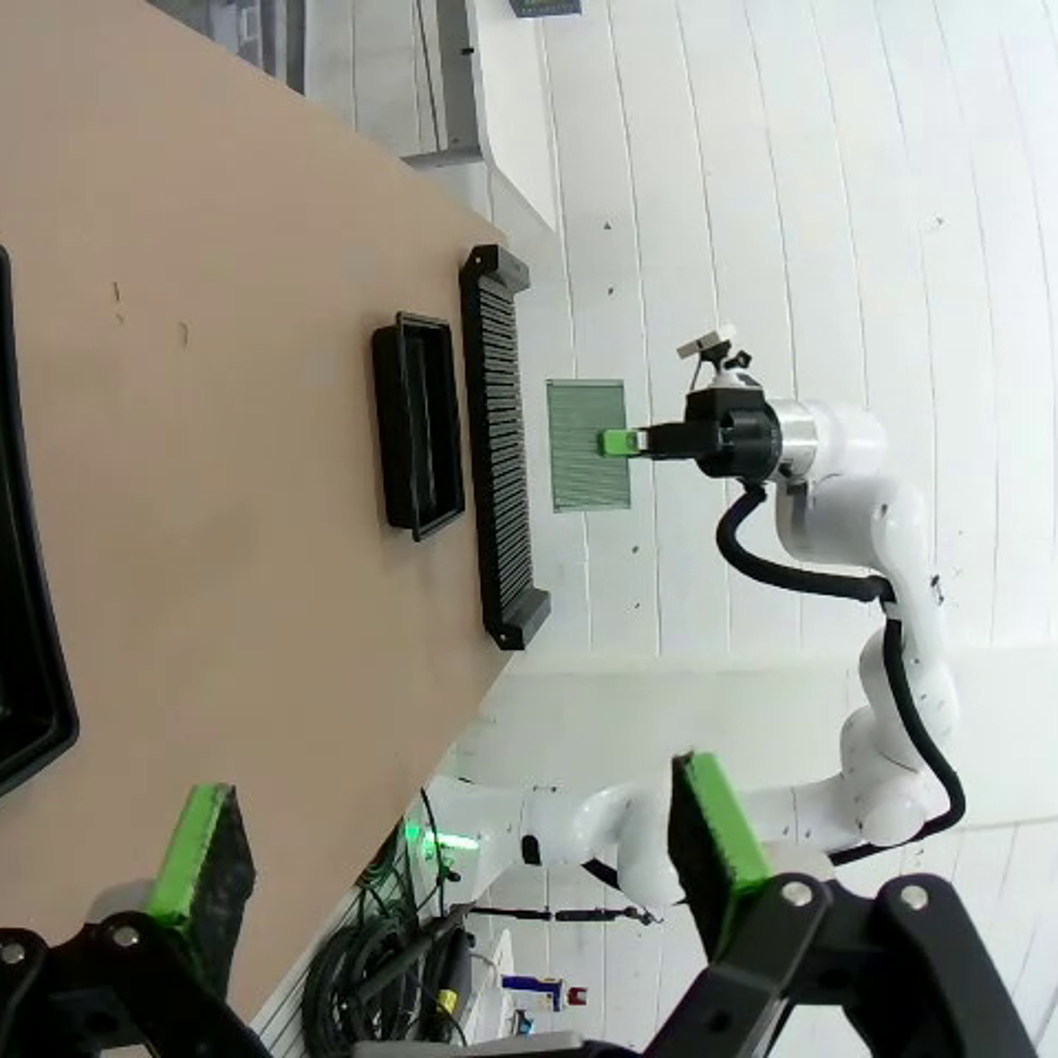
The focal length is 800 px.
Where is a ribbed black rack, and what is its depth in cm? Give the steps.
Pixel: (494, 276)
Opposite edges: (491, 245), (518, 650)
Size in pixels = √((518 - 491)² + (650 - 245)²) = 406 px
Physical size ≈ 47.6 cm
Distance from the camera = focal length · physical size / size in pixels = 800 · 47.6 / 406 = 93.8 cm
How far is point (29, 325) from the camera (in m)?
0.284
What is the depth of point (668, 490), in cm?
204.0
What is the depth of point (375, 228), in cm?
64.1
